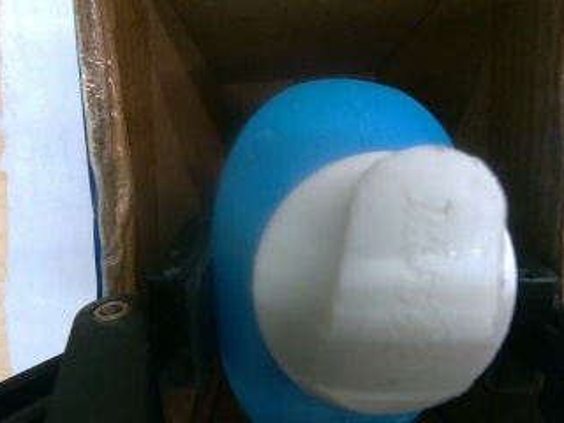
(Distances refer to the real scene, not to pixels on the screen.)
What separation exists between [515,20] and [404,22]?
0.063 metres

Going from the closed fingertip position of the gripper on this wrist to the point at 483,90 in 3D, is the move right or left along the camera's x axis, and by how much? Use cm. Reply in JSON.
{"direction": "right", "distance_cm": 4.3}

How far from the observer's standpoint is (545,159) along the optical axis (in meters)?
0.081

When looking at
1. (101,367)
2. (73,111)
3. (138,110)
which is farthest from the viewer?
(73,111)

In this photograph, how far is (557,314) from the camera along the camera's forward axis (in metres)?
0.067

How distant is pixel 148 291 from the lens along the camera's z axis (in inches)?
2.70

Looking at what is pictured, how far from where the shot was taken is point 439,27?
0.133 metres

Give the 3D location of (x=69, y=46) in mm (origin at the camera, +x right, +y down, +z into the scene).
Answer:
(-130, -101, 238)

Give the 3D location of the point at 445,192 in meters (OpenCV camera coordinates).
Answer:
(0.025, -0.003, 0.058)

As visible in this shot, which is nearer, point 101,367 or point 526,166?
point 101,367

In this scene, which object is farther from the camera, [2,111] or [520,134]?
[2,111]

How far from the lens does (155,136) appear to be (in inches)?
3.89

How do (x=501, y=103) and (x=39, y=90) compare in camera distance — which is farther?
(x=39, y=90)

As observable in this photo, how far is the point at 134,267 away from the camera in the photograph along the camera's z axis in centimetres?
6.9

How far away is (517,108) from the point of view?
0.090m

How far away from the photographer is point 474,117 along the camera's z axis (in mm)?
100

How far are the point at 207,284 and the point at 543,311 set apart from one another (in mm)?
64

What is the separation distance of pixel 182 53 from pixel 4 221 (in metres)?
0.201

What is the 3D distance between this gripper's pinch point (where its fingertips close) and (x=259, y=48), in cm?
10.2

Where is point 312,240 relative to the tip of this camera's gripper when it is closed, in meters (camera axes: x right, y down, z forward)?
(-0.008, -0.003, -0.051)

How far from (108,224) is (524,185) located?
3.64 inches

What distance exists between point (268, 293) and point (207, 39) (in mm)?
127

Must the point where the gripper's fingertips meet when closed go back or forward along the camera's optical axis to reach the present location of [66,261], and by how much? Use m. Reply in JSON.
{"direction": "forward", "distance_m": 0.134}

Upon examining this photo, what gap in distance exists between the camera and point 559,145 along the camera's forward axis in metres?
0.077

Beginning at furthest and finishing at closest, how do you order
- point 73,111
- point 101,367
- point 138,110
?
point 73,111 → point 138,110 → point 101,367

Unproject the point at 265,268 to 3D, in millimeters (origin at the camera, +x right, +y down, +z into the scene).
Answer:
(-3, 10, 64)

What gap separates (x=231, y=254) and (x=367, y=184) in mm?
31
